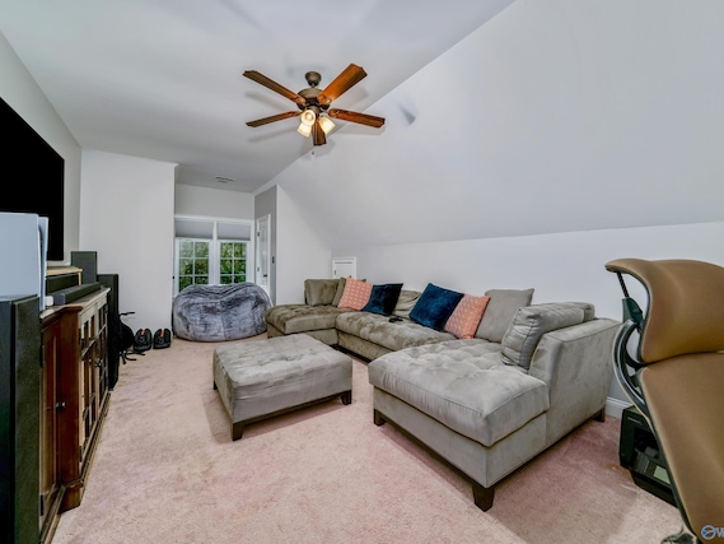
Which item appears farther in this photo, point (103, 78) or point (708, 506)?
point (103, 78)

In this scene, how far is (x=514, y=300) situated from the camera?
264 cm

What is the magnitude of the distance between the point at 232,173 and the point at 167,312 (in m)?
2.28

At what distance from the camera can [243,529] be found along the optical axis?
121 centimetres

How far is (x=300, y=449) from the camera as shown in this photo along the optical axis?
5.73 ft

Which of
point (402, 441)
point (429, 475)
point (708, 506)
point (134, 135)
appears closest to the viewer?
point (708, 506)

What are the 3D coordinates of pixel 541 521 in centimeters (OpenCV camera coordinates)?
(77, 108, 132)

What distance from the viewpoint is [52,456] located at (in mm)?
1171

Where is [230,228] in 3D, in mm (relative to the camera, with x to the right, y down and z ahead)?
(-2542, -835, 5544)

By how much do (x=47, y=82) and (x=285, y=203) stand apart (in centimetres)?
297

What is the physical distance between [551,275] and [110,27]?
143 inches

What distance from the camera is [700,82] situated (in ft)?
4.89

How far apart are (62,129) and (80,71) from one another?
122 centimetres

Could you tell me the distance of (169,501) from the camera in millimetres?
1339

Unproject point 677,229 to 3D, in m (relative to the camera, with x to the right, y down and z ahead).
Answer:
(2.09, -0.28, 2.08)

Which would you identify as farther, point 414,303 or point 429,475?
point 414,303

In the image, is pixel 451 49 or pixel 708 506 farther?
pixel 451 49

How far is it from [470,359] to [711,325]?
4.21ft

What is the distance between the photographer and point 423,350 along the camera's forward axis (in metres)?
2.14

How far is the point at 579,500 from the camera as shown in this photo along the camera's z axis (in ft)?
4.76

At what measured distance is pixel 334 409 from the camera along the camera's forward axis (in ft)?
7.28

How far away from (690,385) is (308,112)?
2219mm

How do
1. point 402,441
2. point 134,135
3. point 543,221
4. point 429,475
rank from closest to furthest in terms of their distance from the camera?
point 429,475
point 402,441
point 543,221
point 134,135
